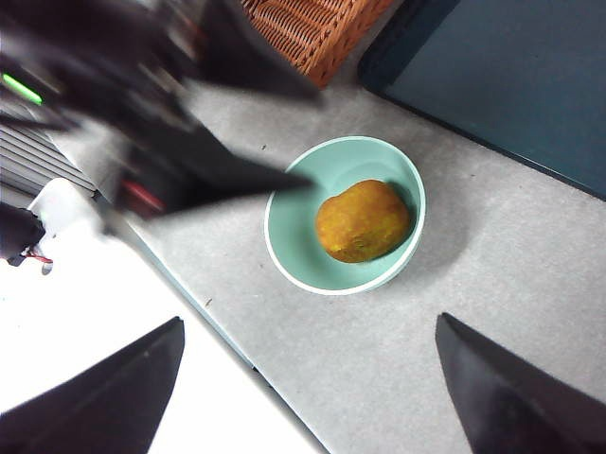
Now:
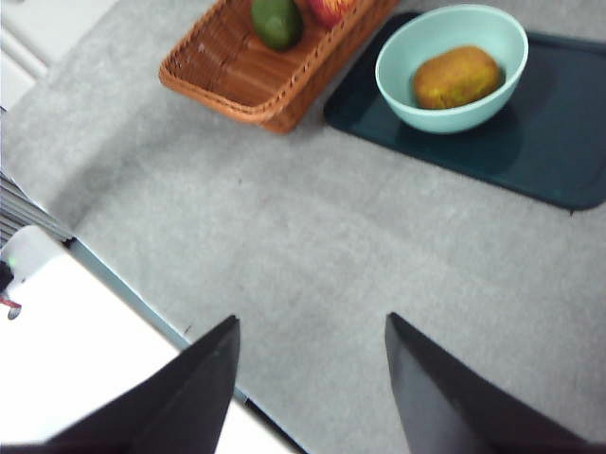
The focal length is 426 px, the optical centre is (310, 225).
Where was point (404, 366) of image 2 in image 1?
on the gripper
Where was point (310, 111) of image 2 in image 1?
[342, 67]
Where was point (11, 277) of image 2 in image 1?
[43, 232]
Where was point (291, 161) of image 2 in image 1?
[318, 126]
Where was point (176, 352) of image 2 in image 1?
[198, 324]
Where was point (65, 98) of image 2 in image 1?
hidden
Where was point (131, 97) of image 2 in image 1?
hidden
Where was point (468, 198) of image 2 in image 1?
[514, 185]
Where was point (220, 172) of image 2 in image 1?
[243, 135]
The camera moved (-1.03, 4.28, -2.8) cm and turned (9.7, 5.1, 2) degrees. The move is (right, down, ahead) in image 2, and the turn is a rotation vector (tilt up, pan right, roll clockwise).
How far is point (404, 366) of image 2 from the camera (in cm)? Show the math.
Match in image 1: it moves with the camera, so can't triangulate
Estimated depth ≈ 10.1 cm
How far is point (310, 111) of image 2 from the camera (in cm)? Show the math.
Match in image 1: (342, 67)
Lens distortion: small
With the camera's turn undone = (342, 67) rotated by (-9.7, -5.1, -2) degrees = (299, 145)
Shift in y = 145 - 111 = 34 px
Pixels from centre = 145 - 225 = -80 px
Depth = (focal length · move down - pixels from centre · move ahead) / shift = (426 · 4.28 - (-80) · (-2.8)) / 34 = (1823.28 - 224) / 34 = 1599.28 / 34 = 47.0 cm
